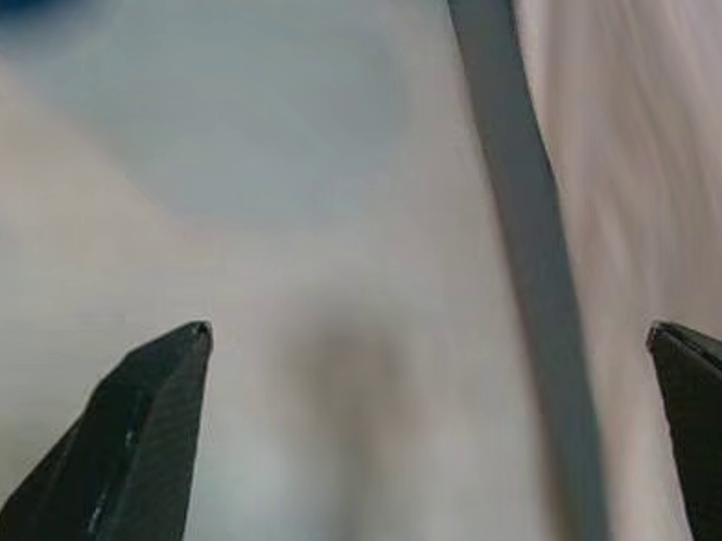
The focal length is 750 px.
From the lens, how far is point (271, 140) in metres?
0.824

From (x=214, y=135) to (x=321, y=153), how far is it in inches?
4.76

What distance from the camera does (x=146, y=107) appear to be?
32.82 inches

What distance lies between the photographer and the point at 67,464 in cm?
7.7

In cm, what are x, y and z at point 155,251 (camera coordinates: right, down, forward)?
(-22.2, -2.1, 81.2)

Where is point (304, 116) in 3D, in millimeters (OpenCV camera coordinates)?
(-62, -169, 825)

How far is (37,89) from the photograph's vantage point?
83.7cm

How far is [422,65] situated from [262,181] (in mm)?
212

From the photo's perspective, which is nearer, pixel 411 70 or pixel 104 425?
pixel 104 425

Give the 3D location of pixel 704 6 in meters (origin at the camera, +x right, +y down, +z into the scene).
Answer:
(0.212, -0.164, 0.462)

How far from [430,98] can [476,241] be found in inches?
6.54

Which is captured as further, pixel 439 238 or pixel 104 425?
pixel 439 238

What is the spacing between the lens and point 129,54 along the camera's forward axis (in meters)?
0.843

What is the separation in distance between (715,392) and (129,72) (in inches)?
33.10

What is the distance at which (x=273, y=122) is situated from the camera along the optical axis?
82.7cm

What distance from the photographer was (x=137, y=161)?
826mm

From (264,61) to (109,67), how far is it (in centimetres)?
17.5

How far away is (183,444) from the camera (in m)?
0.095

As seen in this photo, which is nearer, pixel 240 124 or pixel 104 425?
pixel 104 425

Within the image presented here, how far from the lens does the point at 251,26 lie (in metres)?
0.842

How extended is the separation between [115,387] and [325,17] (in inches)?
31.70
